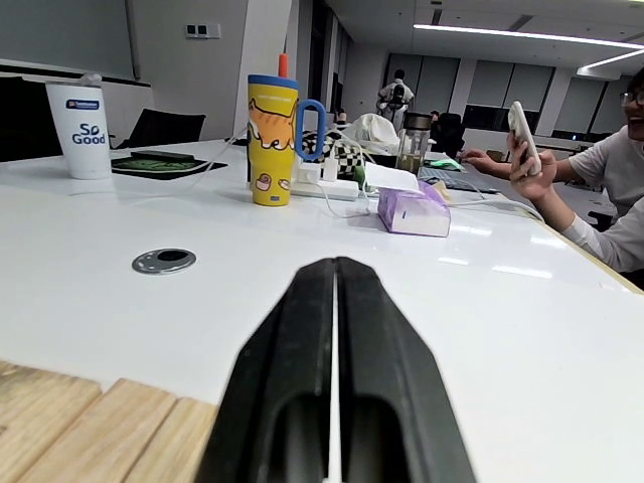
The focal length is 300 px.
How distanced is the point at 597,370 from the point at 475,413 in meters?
0.121

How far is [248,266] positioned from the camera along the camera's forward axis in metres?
0.323

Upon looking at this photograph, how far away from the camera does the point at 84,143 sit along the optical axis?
557 millimetres

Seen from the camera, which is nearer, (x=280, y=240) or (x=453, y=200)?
(x=280, y=240)

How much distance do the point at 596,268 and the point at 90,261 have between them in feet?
2.016

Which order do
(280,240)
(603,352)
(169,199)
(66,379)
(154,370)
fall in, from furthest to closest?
1. (169,199)
2. (280,240)
3. (603,352)
4. (154,370)
5. (66,379)

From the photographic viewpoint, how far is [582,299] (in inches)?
13.02

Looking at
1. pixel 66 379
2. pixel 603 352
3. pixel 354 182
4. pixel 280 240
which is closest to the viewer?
pixel 66 379

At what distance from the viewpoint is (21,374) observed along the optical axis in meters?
0.145

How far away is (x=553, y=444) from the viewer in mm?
167

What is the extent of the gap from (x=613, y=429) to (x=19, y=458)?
0.295m

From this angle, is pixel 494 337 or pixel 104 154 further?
pixel 104 154

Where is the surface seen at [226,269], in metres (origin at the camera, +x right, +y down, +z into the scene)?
(-0.104, 0.014, 0.311)

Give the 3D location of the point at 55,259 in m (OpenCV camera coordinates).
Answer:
(-0.263, 0.004, 0.294)

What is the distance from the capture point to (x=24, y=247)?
309 mm

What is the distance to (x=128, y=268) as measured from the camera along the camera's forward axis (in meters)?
0.293

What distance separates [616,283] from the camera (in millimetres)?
381

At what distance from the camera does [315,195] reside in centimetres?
64.2

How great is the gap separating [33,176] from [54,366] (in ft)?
1.880

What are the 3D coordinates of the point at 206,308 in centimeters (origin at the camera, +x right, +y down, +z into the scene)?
(-9.9, 4.3, 24.8)

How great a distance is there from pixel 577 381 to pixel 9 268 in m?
0.469

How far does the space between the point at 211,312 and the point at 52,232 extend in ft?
0.830

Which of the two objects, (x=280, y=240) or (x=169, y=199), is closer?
(x=280, y=240)
